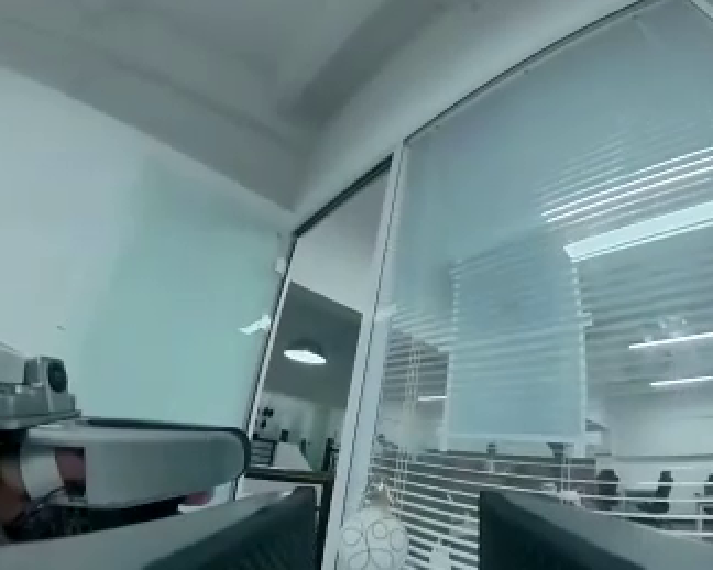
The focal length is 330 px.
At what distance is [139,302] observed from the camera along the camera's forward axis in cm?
146.7

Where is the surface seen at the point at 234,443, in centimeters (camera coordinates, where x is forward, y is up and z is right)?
(13.3, -6.9, -5.5)

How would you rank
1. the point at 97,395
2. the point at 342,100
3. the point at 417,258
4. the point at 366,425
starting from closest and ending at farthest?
1. the point at 366,425
2. the point at 417,258
3. the point at 97,395
4. the point at 342,100

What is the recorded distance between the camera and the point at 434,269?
2.950ft

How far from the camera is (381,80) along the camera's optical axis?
6.329 ft

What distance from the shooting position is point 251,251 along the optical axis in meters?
1.893

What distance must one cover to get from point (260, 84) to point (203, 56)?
1.513 ft

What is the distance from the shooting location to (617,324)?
1.527 ft

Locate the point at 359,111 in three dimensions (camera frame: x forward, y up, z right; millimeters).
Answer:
(1972, 1078, 8)

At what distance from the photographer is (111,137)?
63.18 inches

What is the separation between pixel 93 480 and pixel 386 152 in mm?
1481

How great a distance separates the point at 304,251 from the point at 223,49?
1608mm

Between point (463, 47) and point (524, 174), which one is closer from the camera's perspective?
point (524, 174)

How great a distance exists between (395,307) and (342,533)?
623 mm

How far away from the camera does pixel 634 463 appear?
0.354m

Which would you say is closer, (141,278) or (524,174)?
(524,174)

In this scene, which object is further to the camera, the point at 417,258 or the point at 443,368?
the point at 417,258

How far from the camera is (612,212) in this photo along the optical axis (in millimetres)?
541

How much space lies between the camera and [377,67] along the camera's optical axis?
2055 mm

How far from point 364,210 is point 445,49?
0.900 meters

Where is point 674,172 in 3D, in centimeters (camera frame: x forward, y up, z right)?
(45.6, 23.1, 58.2)

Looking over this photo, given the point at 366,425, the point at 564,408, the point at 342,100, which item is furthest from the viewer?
the point at 342,100

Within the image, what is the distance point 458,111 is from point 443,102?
0.108 metres
